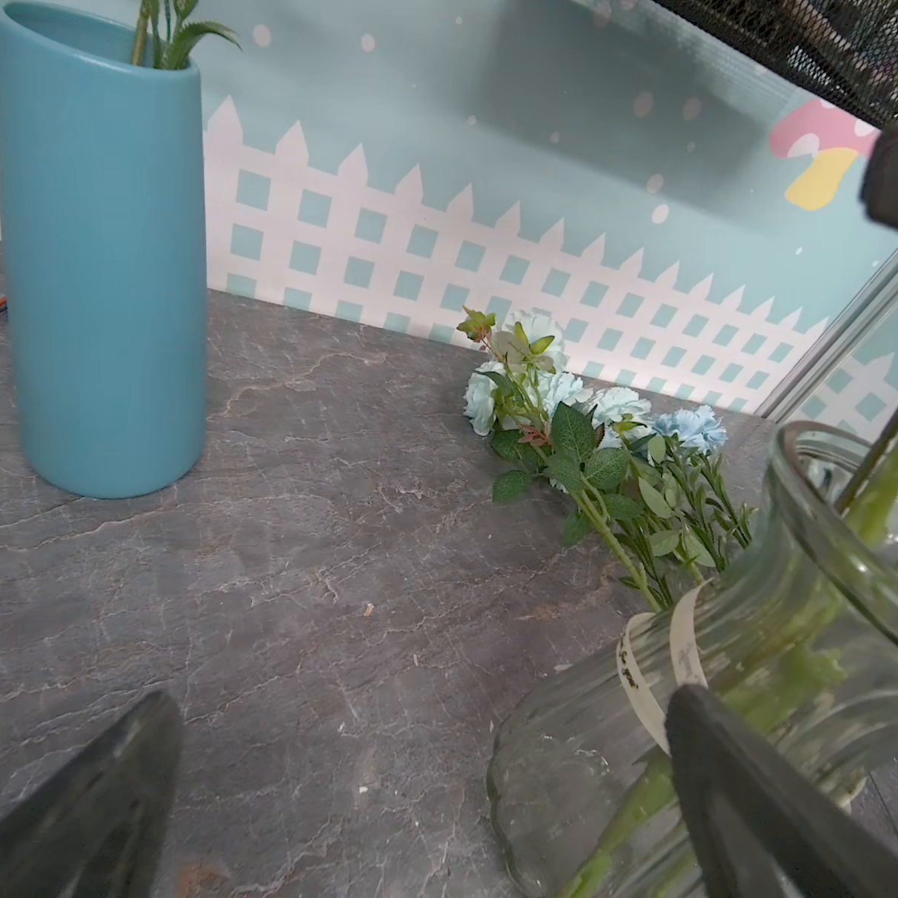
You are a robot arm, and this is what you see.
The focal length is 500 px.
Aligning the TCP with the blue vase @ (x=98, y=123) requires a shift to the left.
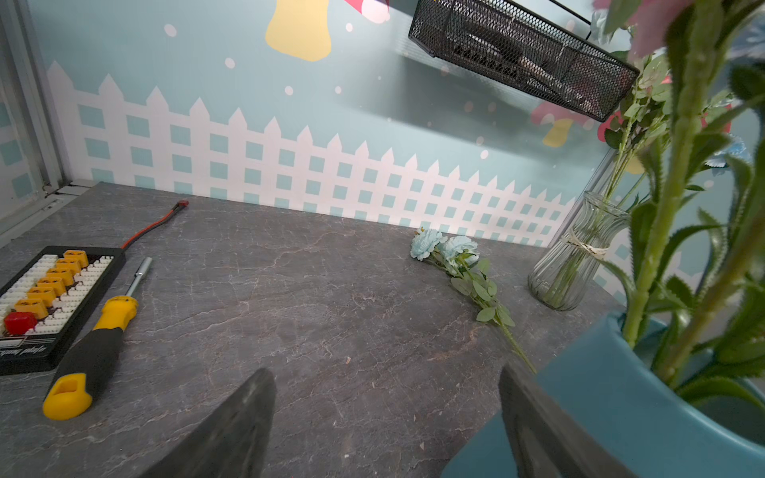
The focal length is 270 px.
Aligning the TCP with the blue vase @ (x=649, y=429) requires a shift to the right.
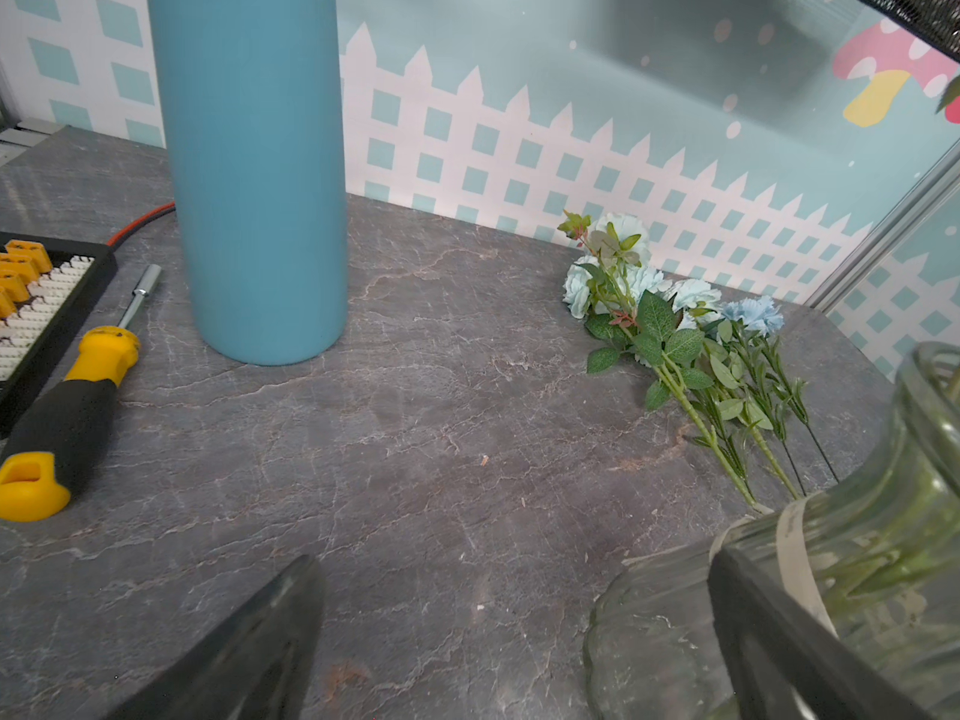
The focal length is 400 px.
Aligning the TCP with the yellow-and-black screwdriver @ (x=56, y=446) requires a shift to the left.
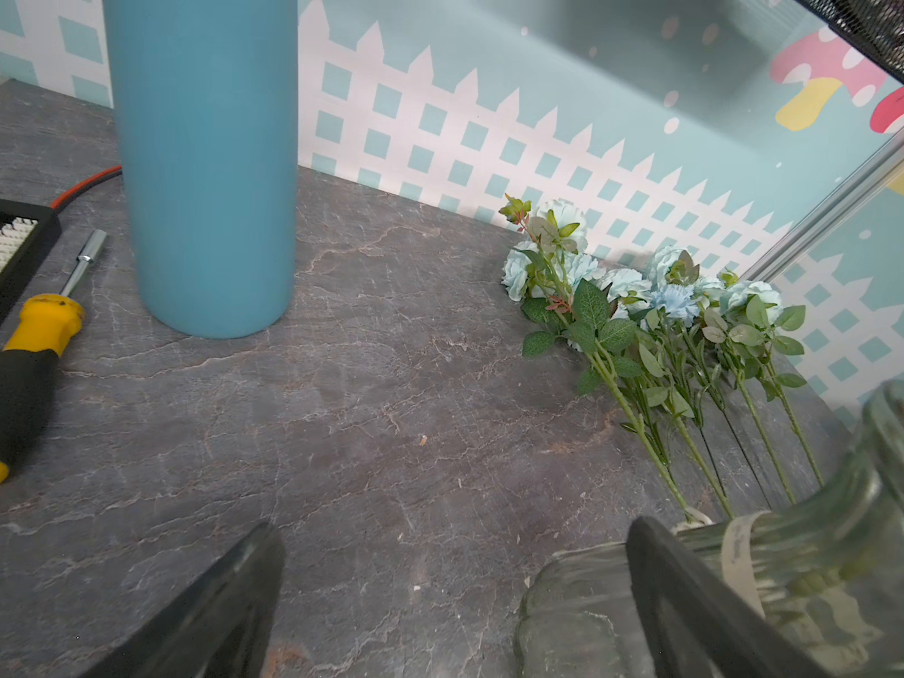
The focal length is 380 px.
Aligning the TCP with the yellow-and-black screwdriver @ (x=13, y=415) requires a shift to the left.
